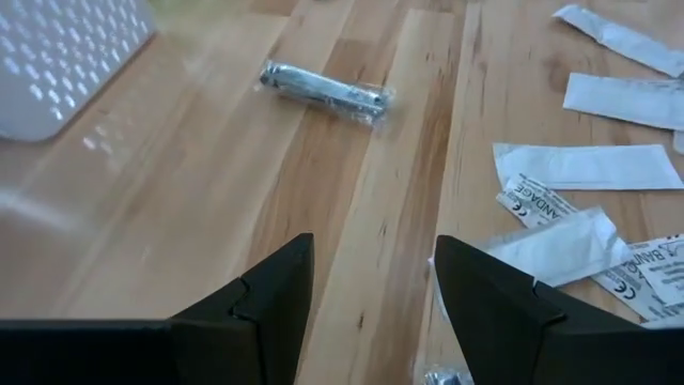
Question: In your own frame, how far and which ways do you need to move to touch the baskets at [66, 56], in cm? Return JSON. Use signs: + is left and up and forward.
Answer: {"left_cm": 17.0, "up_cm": 6.3, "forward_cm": 11.6}

